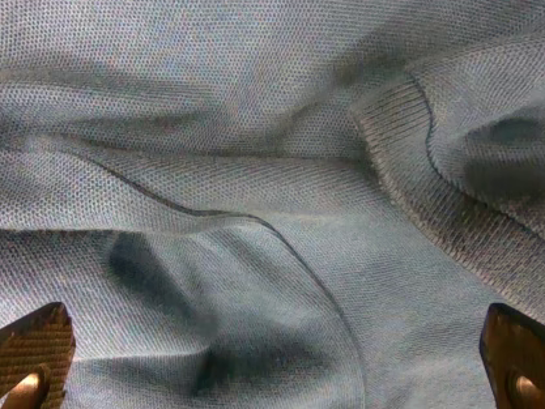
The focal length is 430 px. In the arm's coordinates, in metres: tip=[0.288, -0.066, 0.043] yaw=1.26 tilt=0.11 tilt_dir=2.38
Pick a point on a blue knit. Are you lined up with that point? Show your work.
Blue knit: at (293, 162)
Going straight down, the gripper lands at: (270, 219)
Offset right in the picture: about 0.007 m
Offset up in the picture: about 0.021 m
Picture right, in the arm's axes = (cos(yaw), sin(yaw)) = (cos(1.26), sin(1.26)) = (0.306, 0.952)
Picture up, in the arm's axes = (-sin(yaw), cos(yaw)) = (-0.952, 0.306)
Move = offset right * picture right + offset up * picture up = 0.007 * (0.306, 0.952) + 0.021 * (-0.952, 0.306) = (-0.018, 0.013) m
Goal = tip + move = (0.288, -0.066) + (-0.018, 0.013) = (0.270, -0.053) m
Distance to move = sqrt((-0.018)^2 + 0.013^2) = 0.022 m
Lined up (within 0.02 m)? 0.022 >= 0.02, so no
